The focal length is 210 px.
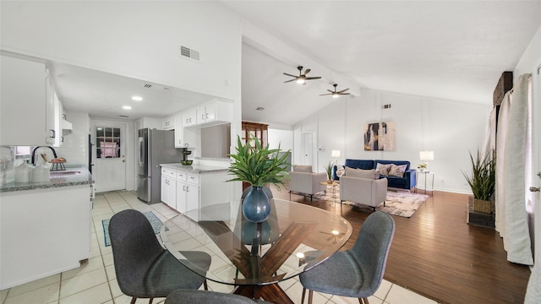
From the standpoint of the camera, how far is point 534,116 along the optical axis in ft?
6.17

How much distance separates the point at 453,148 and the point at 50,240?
26.9 ft

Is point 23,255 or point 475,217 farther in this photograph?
point 475,217

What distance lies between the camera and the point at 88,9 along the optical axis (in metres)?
2.13

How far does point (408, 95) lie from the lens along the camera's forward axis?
6.54m

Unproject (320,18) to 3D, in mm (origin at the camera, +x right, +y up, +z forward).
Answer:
(684, 1821, 2861)

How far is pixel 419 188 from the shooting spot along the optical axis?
6.32 m

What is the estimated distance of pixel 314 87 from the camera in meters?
6.63

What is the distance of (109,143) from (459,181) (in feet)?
31.1

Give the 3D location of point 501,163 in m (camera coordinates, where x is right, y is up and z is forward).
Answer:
(2.83, -0.14, 2.58)

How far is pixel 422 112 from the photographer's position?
20.7 ft

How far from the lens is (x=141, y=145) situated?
187 inches

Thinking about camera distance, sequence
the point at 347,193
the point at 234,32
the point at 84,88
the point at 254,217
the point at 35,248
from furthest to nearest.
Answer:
the point at 347,193 → the point at 234,32 → the point at 84,88 → the point at 35,248 → the point at 254,217

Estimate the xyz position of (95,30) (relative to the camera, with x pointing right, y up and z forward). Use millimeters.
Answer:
(-1811, 1258, 2184)

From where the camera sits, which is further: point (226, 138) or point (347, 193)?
point (226, 138)

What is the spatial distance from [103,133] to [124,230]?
5.53 meters

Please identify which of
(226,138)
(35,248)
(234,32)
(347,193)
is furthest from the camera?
(226,138)

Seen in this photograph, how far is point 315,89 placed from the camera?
22.5ft

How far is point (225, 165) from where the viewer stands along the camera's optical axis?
3.98m

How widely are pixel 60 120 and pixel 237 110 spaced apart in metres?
2.58

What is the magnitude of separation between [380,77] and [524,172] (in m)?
3.60

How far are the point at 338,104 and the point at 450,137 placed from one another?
3.62 metres

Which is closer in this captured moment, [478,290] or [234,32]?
[478,290]
